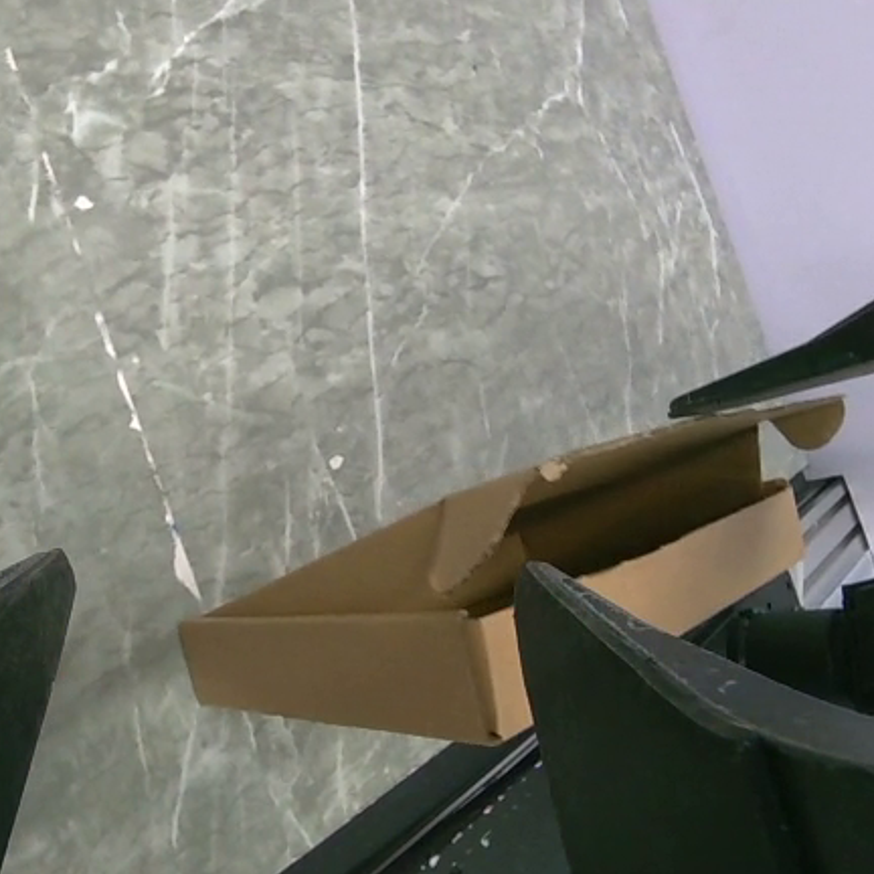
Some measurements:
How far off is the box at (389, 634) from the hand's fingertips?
Approx. 5.8 centimeters

